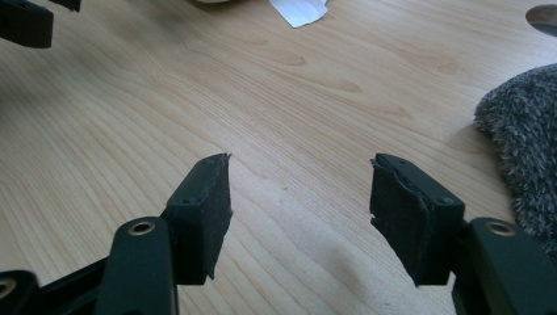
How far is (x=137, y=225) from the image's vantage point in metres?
0.068

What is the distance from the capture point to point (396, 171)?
0.083 m

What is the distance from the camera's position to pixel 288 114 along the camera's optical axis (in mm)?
194

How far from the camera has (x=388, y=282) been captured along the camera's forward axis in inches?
5.19

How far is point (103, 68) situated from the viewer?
23.9 centimetres

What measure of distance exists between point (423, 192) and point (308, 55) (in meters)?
0.180

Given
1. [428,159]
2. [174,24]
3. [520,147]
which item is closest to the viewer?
[520,147]

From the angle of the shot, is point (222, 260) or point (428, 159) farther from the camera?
point (428, 159)

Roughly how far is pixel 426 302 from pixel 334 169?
0.078 meters

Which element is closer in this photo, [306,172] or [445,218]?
[445,218]

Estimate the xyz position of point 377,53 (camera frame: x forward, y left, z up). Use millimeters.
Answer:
(223, -78, 81)

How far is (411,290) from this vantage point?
129 millimetres

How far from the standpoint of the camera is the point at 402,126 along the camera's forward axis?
0.181 m

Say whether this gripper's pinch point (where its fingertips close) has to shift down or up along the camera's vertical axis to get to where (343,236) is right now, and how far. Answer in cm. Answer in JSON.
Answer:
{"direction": "down", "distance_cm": 3.4}

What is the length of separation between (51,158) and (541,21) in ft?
1.262

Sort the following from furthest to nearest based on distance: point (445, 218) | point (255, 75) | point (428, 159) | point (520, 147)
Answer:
point (255, 75) > point (428, 159) > point (520, 147) > point (445, 218)

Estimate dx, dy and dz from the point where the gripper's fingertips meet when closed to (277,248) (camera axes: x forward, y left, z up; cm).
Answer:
(3.2, 0.9, -4.0)

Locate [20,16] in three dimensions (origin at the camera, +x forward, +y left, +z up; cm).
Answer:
(14.7, 13.3, 7.3)

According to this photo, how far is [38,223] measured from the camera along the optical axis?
16.2 centimetres

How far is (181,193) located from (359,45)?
205 mm

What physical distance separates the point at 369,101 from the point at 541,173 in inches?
3.87

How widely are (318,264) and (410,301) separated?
0.043 meters

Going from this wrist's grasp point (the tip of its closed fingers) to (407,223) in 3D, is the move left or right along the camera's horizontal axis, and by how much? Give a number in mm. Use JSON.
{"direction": "right", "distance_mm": 26}

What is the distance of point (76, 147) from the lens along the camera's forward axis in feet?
0.630

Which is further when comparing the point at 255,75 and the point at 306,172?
the point at 255,75

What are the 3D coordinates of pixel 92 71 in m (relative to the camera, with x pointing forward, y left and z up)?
(0.237, 0.155, 0.072)

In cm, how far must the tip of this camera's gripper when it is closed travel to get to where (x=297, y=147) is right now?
6.7
